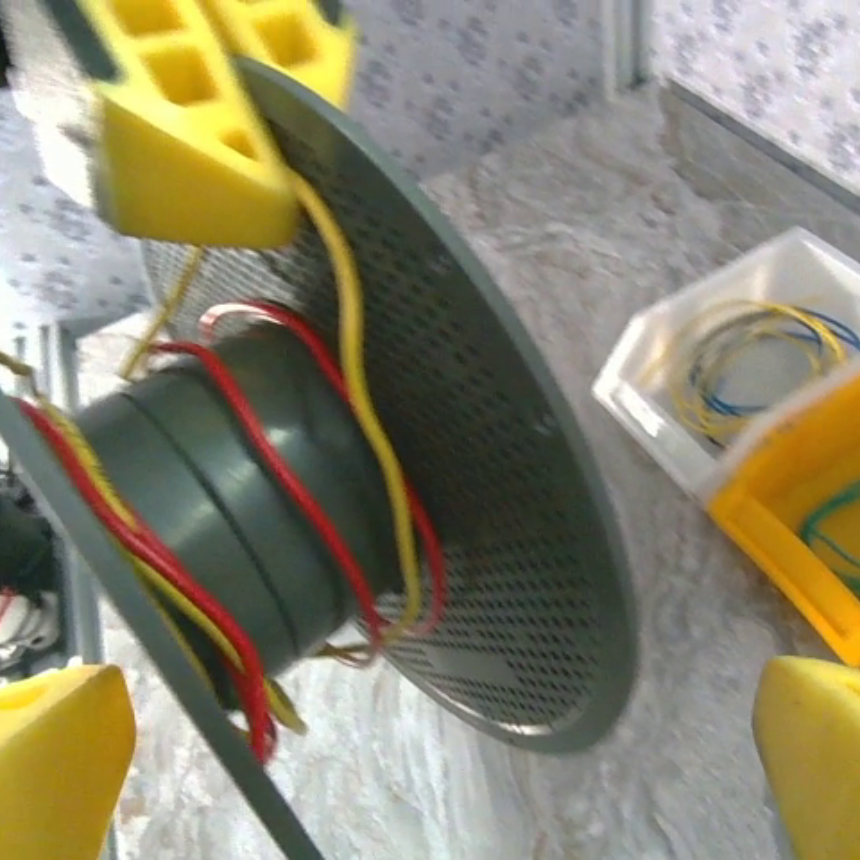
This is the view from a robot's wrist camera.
lateral offset of the orange-yellow plastic bin at pixel (x=792, y=572) from the gripper fingers? Roughly is fine. Reply in plain English.
The lateral shift required before the jaws line up with the orange-yellow plastic bin at pixel (x=792, y=572) is 20 centimetres right.
whats the distance gripper tips -> the small white plastic bin at pixel (x=653, y=421)
Roughly is fine. Reply in plain English.
The small white plastic bin at pixel (x=653, y=421) lies roughly 41 centimetres from the fingertips.
